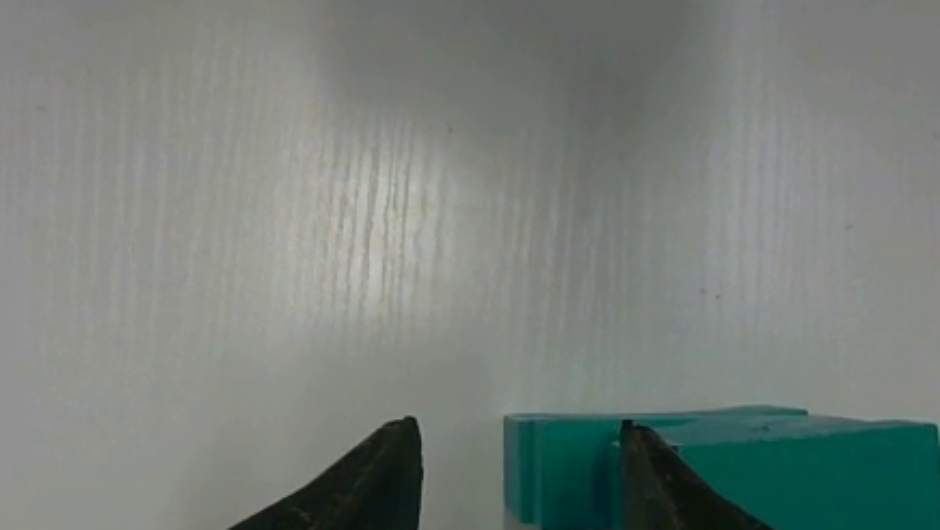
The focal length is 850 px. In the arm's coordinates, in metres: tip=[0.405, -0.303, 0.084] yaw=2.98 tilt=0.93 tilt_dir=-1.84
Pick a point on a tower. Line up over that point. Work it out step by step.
Tower: pixel (785, 481)
Spot straight below the gripper: (487, 428)
Error right in the image ≈ 0.046 m
Error up in the image ≈ -0.006 m
Image right, in the arm's axes = (cos(yaw), sin(yaw)) = (cos(2.98), sin(2.98)) = (-0.987, 0.161)
Image up, in the arm's axes = (-sin(yaw), cos(yaw)) = (-0.161, -0.987)
Move = error right × image right + error up × image up = 0.046 × (-0.987, 0.161) + (-0.006) × (-0.161, -0.987) = (-0.044, 0.013) m
New position = tip + move = (0.405, -0.303) + (-0.044, 0.013) = (0.361, -0.290) m
Length of the move = √((-0.044)² + 0.013²) = 0.046 m
Lined up before the move (within 0.02 m)? 0.046 ≥ 0.02, so no
